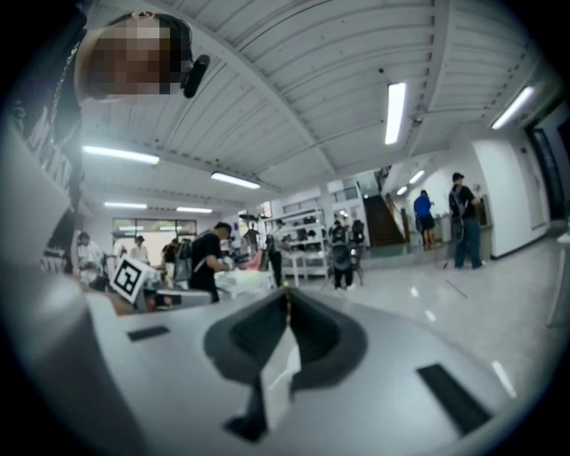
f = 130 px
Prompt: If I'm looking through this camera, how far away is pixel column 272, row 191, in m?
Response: about 4.25 metres

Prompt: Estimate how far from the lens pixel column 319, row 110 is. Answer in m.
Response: about 1.59 metres

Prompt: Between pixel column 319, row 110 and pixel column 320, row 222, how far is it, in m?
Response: about 2.50 metres

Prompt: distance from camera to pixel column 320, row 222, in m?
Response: about 3.48 metres

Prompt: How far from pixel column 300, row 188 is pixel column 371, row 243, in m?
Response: about 3.76 metres

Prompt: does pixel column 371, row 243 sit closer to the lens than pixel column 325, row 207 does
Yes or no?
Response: no

